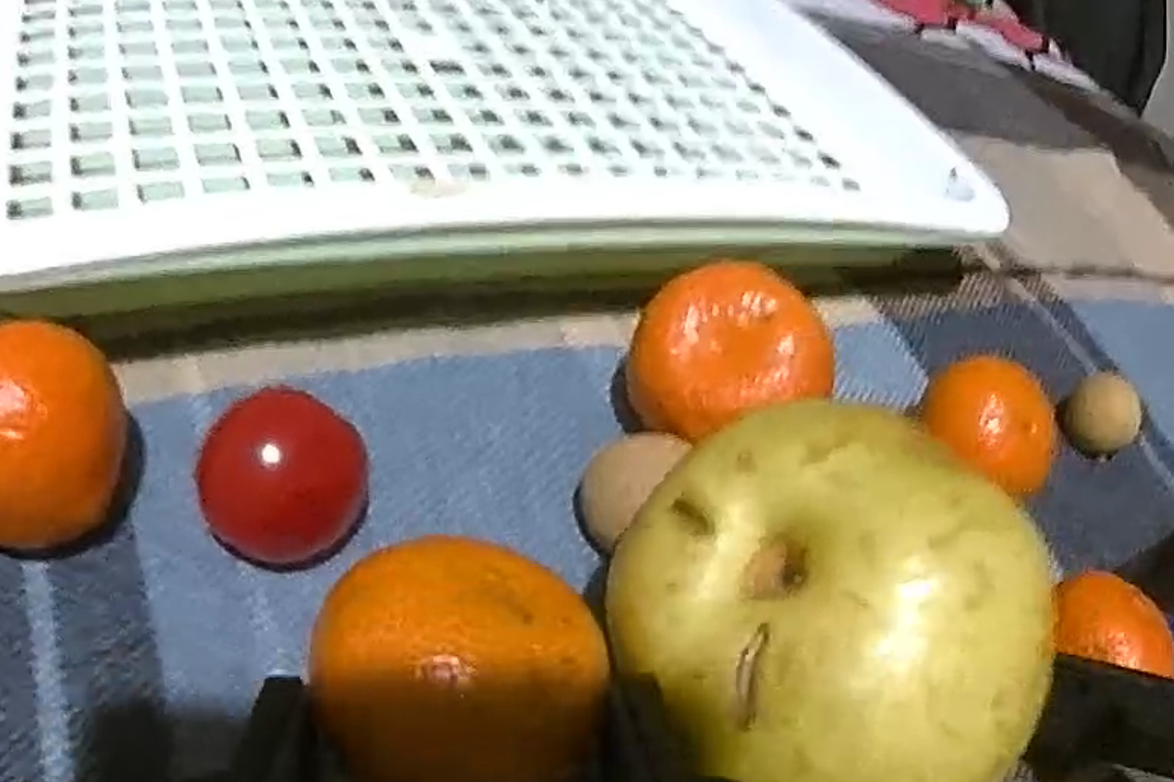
What's the actual width across the red tomato in centimeters? Return JSON. Answer: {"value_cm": 2.8}
Which one is farther, camera-wise: the white slotted tray or the red tomato? Return JSON. Answer: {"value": "white slotted tray"}
